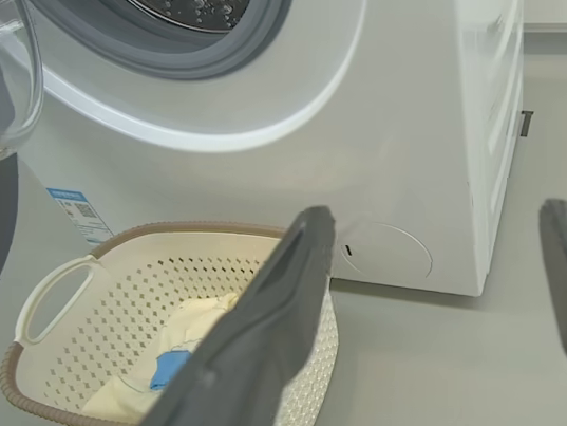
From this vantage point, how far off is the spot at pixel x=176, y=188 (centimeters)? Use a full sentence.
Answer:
The image puts the spot at pixel x=176, y=188 at a depth of 65.8 centimeters.
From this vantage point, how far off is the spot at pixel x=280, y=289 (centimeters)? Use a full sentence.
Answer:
The image puts the spot at pixel x=280, y=289 at a depth of 9.0 centimeters.
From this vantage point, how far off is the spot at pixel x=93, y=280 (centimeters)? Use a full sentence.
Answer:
The image puts the spot at pixel x=93, y=280 at a depth of 64.6 centimeters.
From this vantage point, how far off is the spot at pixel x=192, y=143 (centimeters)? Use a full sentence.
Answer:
The image puts the spot at pixel x=192, y=143 at a depth of 59.9 centimeters.
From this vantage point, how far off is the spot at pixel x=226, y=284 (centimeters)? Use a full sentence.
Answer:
The image puts the spot at pixel x=226, y=284 at a depth of 65.6 centimeters.
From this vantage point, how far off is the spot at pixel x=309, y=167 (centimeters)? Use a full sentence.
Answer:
The image puts the spot at pixel x=309, y=167 at a depth of 53.8 centimeters.
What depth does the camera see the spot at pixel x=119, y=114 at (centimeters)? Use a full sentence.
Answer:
The distance from the camera to the spot at pixel x=119, y=114 is 63.1 centimeters.
